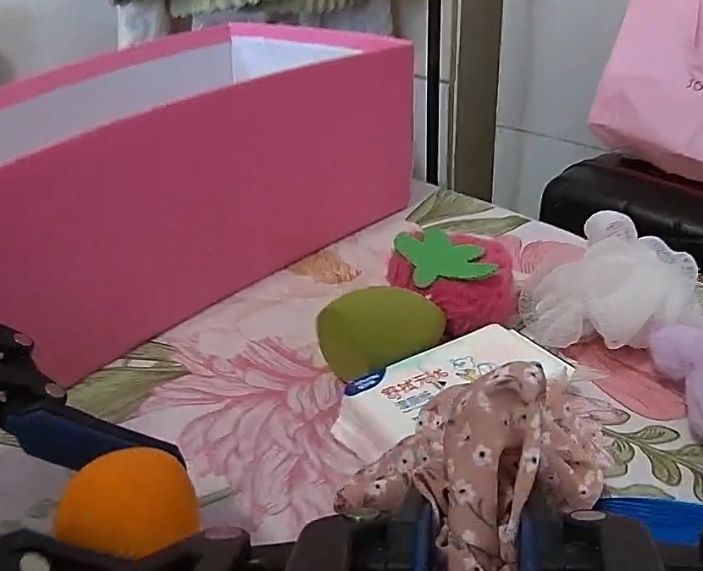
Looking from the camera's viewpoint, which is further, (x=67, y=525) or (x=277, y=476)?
(x=277, y=476)

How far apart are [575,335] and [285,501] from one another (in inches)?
5.70

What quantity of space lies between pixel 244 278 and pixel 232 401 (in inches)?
3.59

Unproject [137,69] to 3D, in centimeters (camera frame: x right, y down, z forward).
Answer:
(-16.8, -16.6, 44.5)

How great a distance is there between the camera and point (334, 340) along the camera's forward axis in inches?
10.22

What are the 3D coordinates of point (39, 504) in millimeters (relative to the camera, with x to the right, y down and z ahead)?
(-127, 80, 216)

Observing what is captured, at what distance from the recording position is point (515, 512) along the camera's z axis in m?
0.108

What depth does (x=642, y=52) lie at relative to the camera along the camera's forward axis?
0.754m

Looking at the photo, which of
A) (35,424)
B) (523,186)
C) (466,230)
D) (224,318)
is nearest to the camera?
(35,424)

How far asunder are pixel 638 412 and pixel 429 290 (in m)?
0.105

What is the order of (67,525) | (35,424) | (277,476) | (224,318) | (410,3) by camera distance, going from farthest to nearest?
(410,3) > (224,318) > (277,476) > (35,424) > (67,525)

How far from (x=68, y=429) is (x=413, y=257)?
0.174 m

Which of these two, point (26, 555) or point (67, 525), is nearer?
point (26, 555)

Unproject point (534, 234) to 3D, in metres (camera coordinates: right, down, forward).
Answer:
(0.111, -0.032, 0.375)

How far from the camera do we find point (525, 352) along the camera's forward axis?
9.73 inches

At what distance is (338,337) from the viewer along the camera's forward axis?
258mm

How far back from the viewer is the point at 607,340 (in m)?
0.252

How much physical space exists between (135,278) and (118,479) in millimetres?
151

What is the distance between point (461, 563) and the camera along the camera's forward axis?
0.110 meters

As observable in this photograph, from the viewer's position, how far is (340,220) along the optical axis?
37.5 centimetres

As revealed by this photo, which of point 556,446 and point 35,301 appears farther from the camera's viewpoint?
point 35,301

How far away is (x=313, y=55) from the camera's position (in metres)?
0.429

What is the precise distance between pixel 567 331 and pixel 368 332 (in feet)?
0.294
